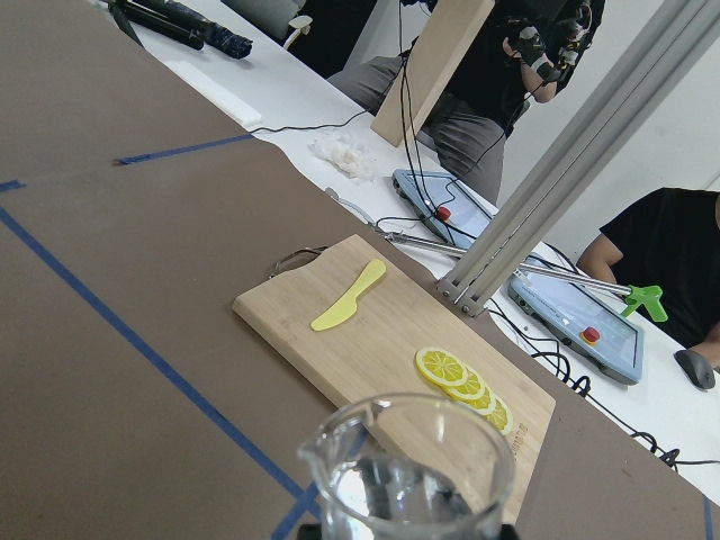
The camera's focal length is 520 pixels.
Can you tell how far the surface at column 219, row 317 is from the camera? (in inches) Use a full sentence.
Answer: The z-distance from the camera to the surface at column 219, row 317 is 19.7 in.
depth of the surface at column 501, row 466
(in inches) Use a full sentence.
Answer: In camera coordinates, the surface at column 501, row 466 has a depth of 6.5 in.
Please compare the surface at column 591, row 474 and the surface at column 502, row 78 and say which is nearer to the camera. Use a full sentence.
Answer: When the surface at column 591, row 474 and the surface at column 502, row 78 are compared by distance to the camera, the closer is the surface at column 591, row 474.
i need the depth for the surface at column 7, row 286
(in inches) Use a full sentence.
Answer: Looking through the camera, the surface at column 7, row 286 is about 16.5 in away.
So how far away from us is the surface at column 177, row 309 in this picture? (in inches) Use a full sentence.
Answer: The distance from the camera to the surface at column 177, row 309 is 19.0 in.
What's the camera depth reading for the surface at column 660, row 201? (in inches) Use a full sentence.
Answer: The image puts the surface at column 660, row 201 at a depth of 60.3 in.
